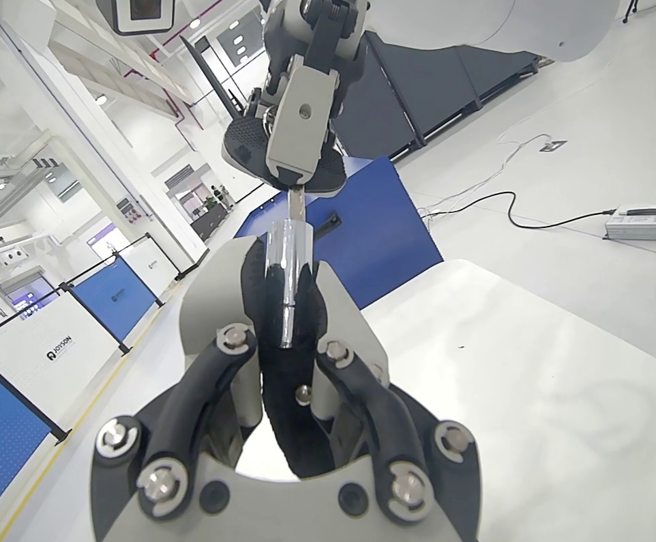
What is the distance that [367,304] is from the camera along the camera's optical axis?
2.290 feet

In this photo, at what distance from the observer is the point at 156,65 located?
21.014 feet

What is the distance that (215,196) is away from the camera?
7.563m

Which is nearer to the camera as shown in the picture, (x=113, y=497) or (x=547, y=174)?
(x=113, y=497)

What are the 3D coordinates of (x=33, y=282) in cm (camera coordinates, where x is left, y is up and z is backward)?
(564.2, -22.2, -547.7)

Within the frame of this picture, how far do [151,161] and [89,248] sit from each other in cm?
243.7

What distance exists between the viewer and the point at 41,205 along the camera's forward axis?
5660 millimetres

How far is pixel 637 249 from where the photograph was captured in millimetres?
1214

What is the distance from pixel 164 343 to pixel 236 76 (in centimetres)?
568.0

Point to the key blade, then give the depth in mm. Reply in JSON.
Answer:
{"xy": [294, 203], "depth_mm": 140}

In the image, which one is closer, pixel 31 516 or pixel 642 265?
pixel 642 265

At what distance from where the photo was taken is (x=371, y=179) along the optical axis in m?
0.615

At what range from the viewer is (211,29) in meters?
6.197

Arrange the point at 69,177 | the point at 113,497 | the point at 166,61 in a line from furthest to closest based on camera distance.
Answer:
1. the point at 166,61
2. the point at 69,177
3. the point at 113,497

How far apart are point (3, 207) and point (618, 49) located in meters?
8.819

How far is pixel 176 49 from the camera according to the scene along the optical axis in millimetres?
6705

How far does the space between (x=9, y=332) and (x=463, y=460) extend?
4.080 metres

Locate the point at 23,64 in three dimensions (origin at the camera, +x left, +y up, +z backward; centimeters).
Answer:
(412.9, 283.9, -370.3)

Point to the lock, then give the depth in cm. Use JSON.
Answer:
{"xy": [289, 286], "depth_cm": 11.9}
